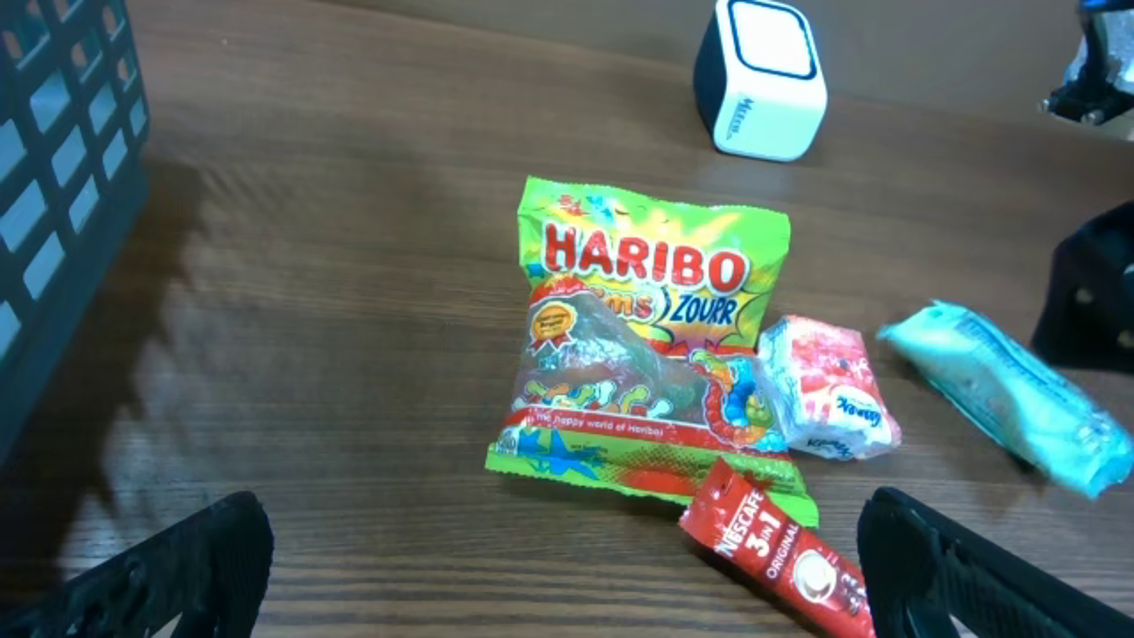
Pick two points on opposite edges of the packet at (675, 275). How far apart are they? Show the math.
Physical size ≈ 13.3 cm
Edge pixels: (519, 253), (771, 289)
Apparent size = √((771 − 519)² + (289 − 253)²) = 255 px
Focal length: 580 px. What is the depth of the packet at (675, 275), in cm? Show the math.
Depth = focal length × physical size / apparent size = 580 × 13.3 / 255 = 30.3 cm
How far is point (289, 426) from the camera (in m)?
0.24
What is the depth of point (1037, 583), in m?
0.06
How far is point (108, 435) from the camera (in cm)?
22.0
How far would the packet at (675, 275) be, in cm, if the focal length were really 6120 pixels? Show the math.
Depth = focal length × physical size / apparent size = 6120 × 13.3 / 255 = 319.2 cm
